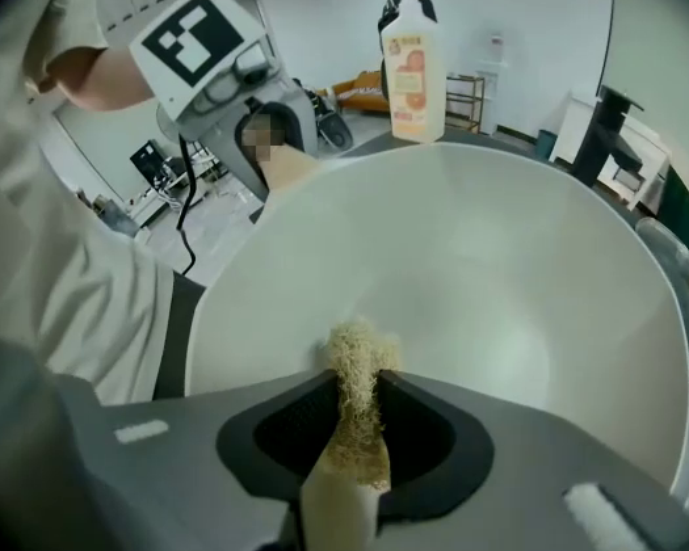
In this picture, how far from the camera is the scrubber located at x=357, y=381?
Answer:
It's 4 inches away.
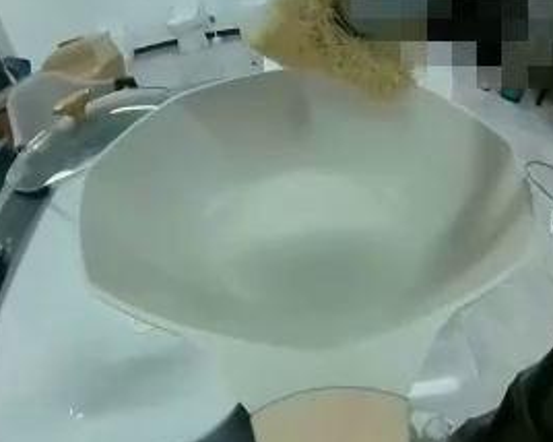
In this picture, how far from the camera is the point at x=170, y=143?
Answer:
It's 12 inches away.
